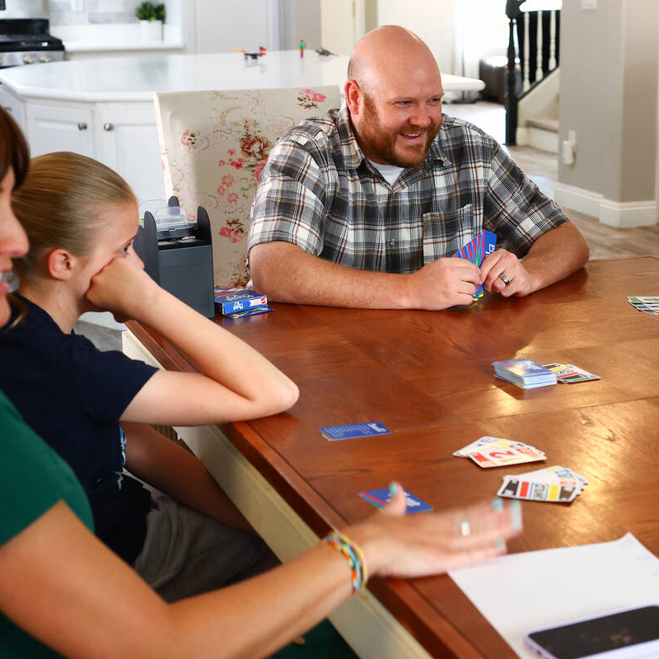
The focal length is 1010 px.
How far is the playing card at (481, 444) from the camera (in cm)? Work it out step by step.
Edge pixels: (452, 454), (507, 439)
Actual span ≈ 7.2 cm
Span in the image = √((507 − 452)² + (454 − 439)²) = 57 px
Depth = focal length × actual span ÷ span in the image = 1010 × 7.2 ÷ 57 = 127.6 cm
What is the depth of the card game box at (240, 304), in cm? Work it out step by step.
Edge pixels: (214, 304), (266, 297)
Actual span ≈ 10.2 cm
Span in the image = √((266 − 214)² + (304 − 297)²) = 52 px
Depth = focal length × actual span ÷ span in the image = 1010 × 10.2 ÷ 52 = 198.1 cm
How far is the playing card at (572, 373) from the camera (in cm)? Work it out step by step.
Edge pixels: (544, 366), (599, 379)
Actual span ≈ 8.7 cm
Span in the image = √((599 − 544)² + (379 − 366)²) = 57 px
Depth = focal length × actual span ÷ span in the image = 1010 × 8.7 ÷ 57 = 154.2 cm
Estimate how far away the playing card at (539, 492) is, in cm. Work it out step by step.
Edge pixels: (498, 489), (580, 492)
Actual span ≈ 9.3 cm
Span in the image = √((580 − 498)² + (492 − 489)²) = 82 px
Depth = focal length × actual span ÷ span in the image = 1010 × 9.3 ÷ 82 = 114.5 cm
